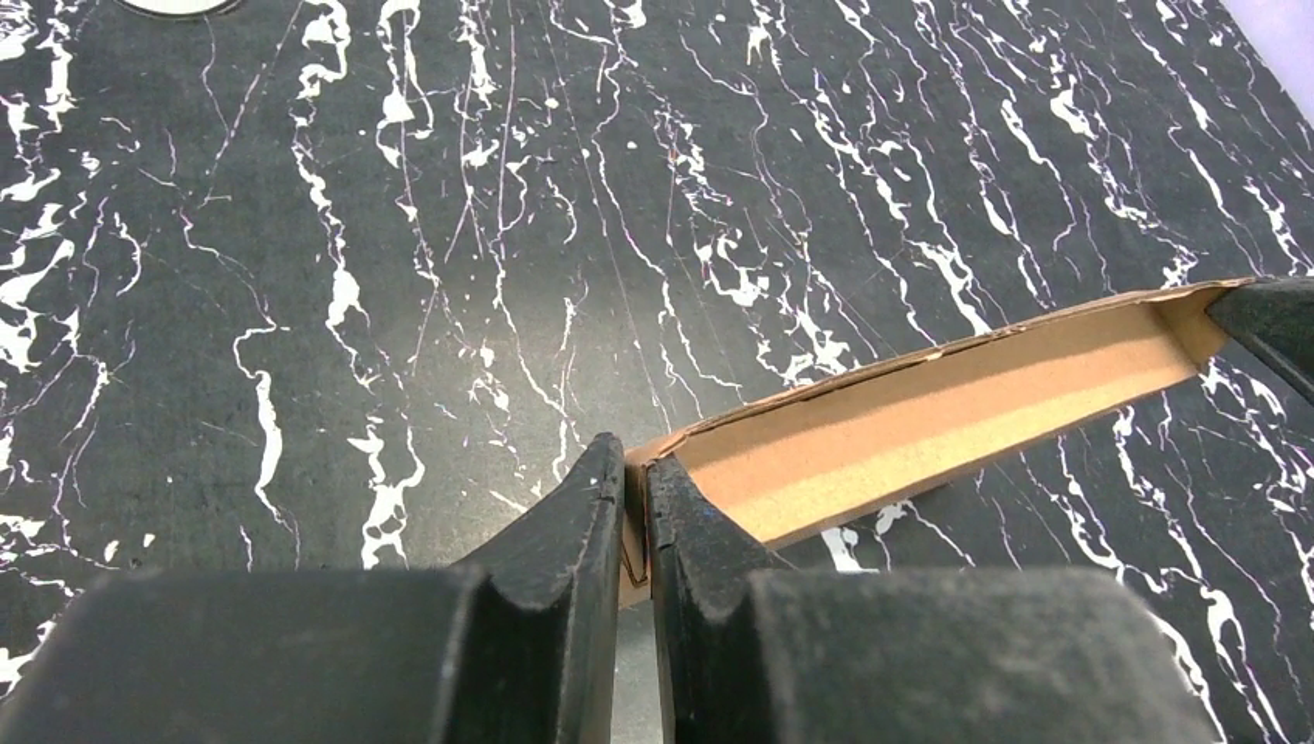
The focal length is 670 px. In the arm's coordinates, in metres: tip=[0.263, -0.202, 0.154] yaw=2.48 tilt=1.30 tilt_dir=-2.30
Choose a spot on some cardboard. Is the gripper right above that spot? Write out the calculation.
Cardboard: at (842, 445)
Spot straight below the gripper: (553, 557)
Error right in the picture ≈ 0.057 m
Error up in the picture ≈ 0.010 m
Picture right, in the arm's axes = (cos(yaw), sin(yaw)) = (cos(2.48), sin(2.48)) = (-0.789, 0.614)
Picture up, in the arm's axes = (-sin(yaw), cos(yaw)) = (-0.614, -0.789)
Move = error right * picture right + error up * picture up = 0.057 * (-0.789, 0.614) + 0.010 * (-0.614, -0.789) = (-0.051, 0.027) m
Target = tip + move = (0.263, -0.202) + (-0.051, 0.027) = (0.212, -0.175) m
Distance to move = sqrt((-0.051)^2 + 0.027^2) = 0.058 m
Lined up (within 0.02 m)? 0.058 >= 0.02, so no
